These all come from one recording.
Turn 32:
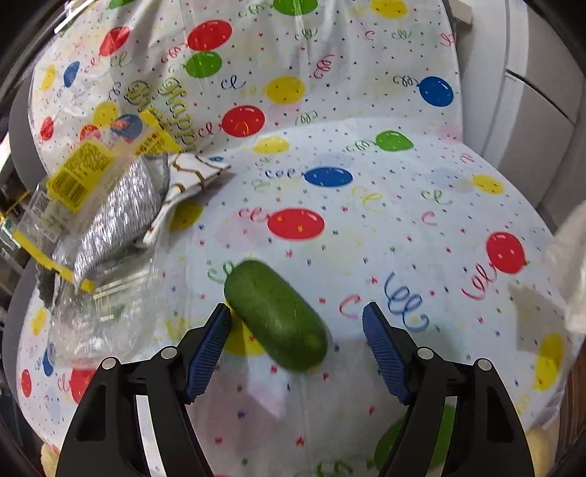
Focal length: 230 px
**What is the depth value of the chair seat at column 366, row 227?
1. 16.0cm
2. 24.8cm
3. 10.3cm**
1. 16.0cm

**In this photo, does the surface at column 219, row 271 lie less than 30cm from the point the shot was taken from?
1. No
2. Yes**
2. Yes

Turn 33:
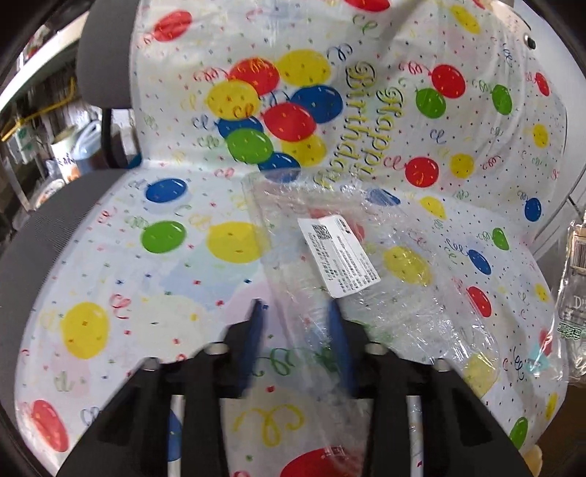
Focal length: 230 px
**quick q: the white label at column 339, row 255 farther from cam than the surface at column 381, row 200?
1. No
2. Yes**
1. No

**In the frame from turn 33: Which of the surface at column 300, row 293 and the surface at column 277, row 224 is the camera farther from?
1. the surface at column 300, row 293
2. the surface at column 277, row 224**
2. the surface at column 277, row 224

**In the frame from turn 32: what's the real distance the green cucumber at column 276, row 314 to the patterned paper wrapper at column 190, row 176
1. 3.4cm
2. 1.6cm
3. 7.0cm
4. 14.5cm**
4. 14.5cm

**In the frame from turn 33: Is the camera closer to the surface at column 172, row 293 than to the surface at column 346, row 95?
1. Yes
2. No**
1. Yes

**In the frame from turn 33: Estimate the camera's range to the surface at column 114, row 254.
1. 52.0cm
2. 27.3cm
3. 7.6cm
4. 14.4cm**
4. 14.4cm

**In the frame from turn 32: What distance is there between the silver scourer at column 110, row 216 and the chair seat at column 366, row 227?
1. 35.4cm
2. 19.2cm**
2. 19.2cm

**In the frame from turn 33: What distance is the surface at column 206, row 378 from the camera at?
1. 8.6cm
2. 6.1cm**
2. 6.1cm

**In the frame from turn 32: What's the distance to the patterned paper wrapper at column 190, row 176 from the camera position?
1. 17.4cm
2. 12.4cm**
1. 17.4cm

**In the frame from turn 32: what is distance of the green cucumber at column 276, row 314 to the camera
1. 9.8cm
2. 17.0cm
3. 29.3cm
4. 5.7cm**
1. 9.8cm

